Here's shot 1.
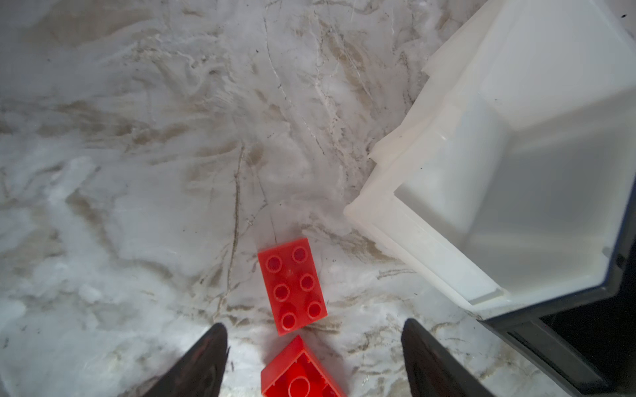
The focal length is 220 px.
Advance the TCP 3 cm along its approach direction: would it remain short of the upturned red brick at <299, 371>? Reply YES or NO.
NO
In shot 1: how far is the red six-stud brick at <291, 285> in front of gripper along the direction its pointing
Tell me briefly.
Approximately 4.0 cm.
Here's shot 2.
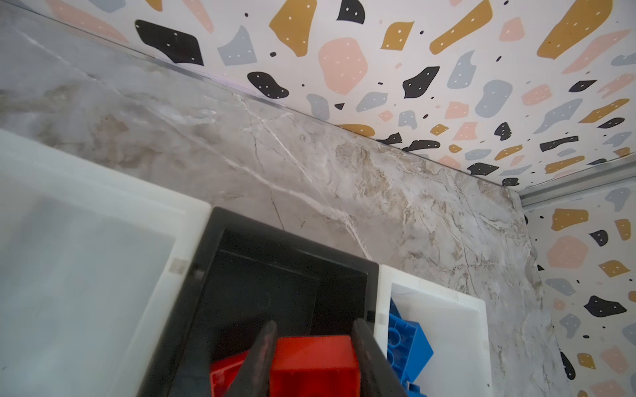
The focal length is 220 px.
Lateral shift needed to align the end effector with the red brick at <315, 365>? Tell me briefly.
Estimate: 0.1 cm right.
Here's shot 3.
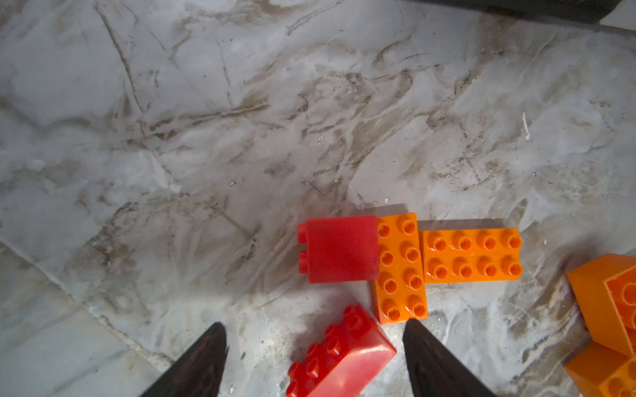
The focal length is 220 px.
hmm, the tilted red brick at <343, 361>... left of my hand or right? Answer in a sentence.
It's right for the tilted red brick at <343, 361>.
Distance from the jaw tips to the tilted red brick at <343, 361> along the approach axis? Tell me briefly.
1.0 cm or so.
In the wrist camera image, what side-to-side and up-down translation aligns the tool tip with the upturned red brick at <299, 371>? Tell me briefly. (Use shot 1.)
About 0.7 cm left and 4.8 cm down.
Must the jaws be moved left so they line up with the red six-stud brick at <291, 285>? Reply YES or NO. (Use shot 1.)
YES
